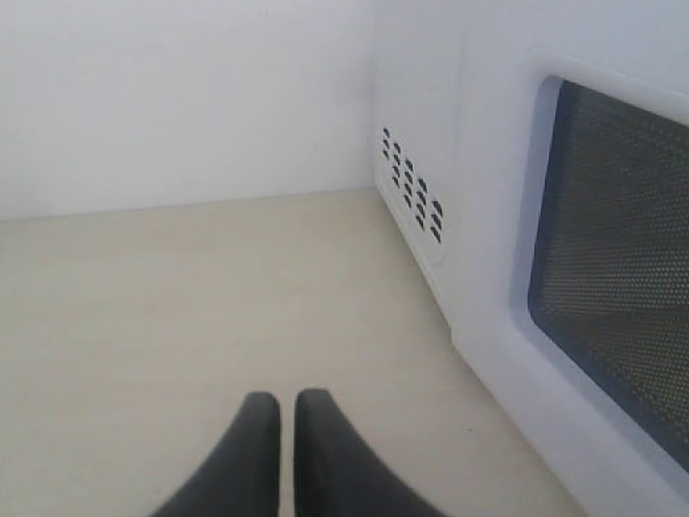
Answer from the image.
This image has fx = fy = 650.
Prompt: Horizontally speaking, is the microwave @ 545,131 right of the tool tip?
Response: yes

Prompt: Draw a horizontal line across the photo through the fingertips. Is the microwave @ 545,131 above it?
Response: Yes.

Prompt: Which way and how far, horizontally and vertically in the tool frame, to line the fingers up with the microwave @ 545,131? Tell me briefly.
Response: Move 0.118 meters to the right and 0.033 meters up.

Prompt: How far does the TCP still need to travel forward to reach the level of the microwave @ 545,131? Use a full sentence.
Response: The gripper's remaining advance to be level with the microwave @ 545,131 is 0.209 meters.

